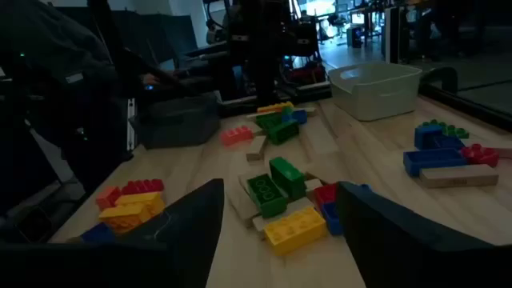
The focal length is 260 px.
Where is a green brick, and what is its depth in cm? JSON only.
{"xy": [267, 197], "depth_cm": 31.5}
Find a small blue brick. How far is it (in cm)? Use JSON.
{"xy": [330, 212], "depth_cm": 29.3}
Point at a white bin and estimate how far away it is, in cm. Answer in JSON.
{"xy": [374, 86], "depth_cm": 50.1}
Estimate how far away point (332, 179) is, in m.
0.36
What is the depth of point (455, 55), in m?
4.02
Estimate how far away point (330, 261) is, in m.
0.26
